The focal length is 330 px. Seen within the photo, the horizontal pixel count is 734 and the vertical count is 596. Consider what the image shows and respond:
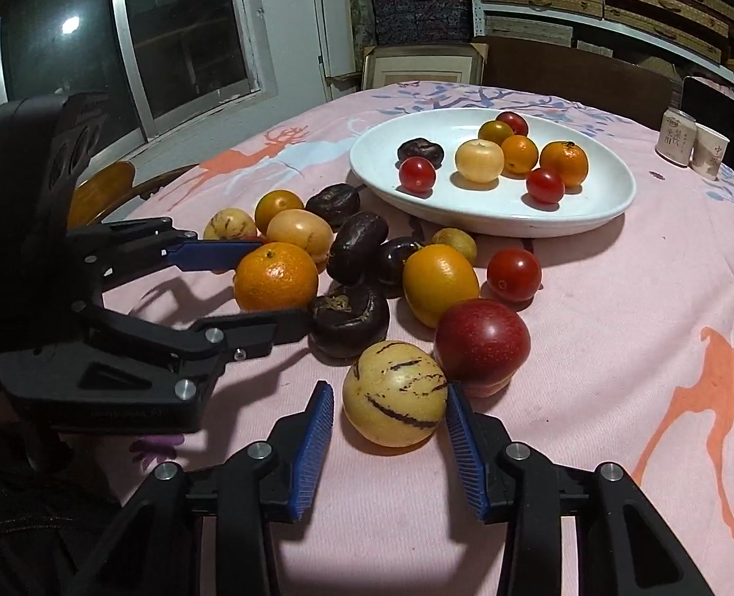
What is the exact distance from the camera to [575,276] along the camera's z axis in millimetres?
172

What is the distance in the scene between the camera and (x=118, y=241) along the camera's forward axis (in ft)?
0.457

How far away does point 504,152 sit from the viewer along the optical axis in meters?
0.247

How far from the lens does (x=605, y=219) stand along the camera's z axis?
0.163 metres

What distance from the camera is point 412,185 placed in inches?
9.22

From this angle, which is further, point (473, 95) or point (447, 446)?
point (473, 95)

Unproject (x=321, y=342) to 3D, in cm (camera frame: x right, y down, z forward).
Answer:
(-2.1, 2.1, 15.0)

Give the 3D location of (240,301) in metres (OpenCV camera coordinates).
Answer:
(-0.066, 0.001, 0.160)

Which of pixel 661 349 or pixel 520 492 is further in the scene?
pixel 661 349

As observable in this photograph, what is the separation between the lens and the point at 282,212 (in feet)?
0.660

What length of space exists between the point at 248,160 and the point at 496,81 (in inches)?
50.42

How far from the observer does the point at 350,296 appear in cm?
15.9

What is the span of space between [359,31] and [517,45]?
85.3 centimetres

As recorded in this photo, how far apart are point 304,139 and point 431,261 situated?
33.7cm

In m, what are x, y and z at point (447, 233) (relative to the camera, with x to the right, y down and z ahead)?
(0.046, -0.038, 0.181)

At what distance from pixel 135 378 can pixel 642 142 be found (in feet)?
2.241

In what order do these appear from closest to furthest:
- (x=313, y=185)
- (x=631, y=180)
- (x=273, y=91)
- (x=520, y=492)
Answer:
1. (x=520, y=492)
2. (x=631, y=180)
3. (x=313, y=185)
4. (x=273, y=91)

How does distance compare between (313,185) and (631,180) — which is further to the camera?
(313,185)

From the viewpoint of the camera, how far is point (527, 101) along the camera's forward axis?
0.503m

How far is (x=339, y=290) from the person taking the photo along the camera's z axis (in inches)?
6.49

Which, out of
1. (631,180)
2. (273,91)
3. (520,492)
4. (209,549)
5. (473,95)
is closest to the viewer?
(520,492)

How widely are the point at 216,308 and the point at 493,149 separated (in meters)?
0.238

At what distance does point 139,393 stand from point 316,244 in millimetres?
134
